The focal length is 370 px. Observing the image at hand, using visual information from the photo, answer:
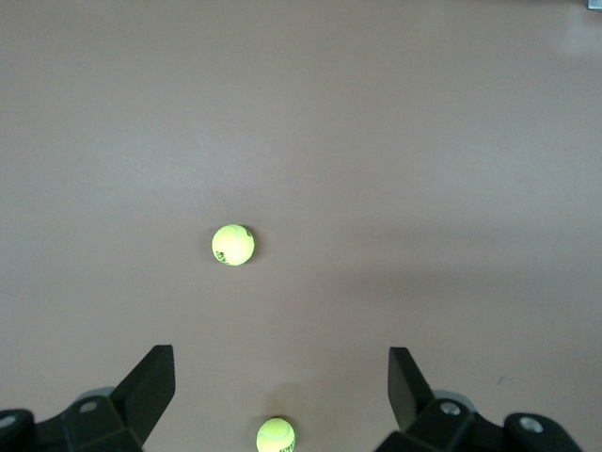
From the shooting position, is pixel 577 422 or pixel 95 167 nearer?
pixel 95 167

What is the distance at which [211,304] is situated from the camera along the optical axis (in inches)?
25.56

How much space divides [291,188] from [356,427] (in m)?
0.456

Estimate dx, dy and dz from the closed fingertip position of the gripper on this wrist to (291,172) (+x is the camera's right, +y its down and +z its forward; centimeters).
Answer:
(-1.2, -16.0, 46.3)

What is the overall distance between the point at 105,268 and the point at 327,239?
39.6 cm

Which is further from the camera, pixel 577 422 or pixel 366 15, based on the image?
pixel 577 422

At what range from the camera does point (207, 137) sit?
0.621 meters

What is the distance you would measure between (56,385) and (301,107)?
2.192 ft

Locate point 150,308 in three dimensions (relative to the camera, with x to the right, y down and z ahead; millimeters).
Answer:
(-274, 140, 650)

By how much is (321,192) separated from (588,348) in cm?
56.4

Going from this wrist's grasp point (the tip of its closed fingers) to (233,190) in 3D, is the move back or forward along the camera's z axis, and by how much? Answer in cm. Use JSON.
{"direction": "forward", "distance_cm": 46.6}

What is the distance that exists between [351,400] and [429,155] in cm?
46.1

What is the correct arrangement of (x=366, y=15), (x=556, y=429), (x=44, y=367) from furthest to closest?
1. (x=44, y=367)
2. (x=366, y=15)
3. (x=556, y=429)

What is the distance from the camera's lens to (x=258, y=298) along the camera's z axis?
64.8 cm

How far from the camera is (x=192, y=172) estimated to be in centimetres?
62.7

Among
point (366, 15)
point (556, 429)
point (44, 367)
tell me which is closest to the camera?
point (556, 429)

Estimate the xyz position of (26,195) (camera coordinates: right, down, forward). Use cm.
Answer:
(-48.3, -6.0, 62.9)

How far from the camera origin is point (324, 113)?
618 millimetres

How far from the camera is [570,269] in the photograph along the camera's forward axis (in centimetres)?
64.4

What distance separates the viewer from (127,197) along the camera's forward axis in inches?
24.82

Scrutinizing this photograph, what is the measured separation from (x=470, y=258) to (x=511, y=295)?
0.101 meters

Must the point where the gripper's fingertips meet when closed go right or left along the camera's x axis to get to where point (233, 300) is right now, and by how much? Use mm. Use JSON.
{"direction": "left", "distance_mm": 115}

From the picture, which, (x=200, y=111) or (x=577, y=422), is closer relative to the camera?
(x=200, y=111)

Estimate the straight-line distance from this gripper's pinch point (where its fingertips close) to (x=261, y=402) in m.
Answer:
0.569

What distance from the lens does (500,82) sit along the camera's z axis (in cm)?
61.4

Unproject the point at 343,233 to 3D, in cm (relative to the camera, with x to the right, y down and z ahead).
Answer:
(6.9, 0.5, 63.7)

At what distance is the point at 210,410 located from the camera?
2.198ft
